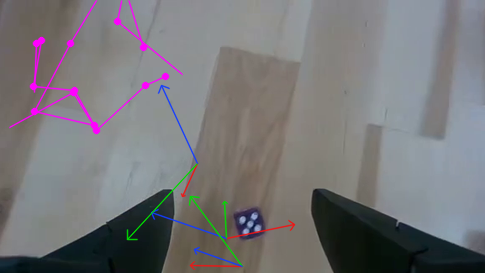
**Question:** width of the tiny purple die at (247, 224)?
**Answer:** 0.6 inches.

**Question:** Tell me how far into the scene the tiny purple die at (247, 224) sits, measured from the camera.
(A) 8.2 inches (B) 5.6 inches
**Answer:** B

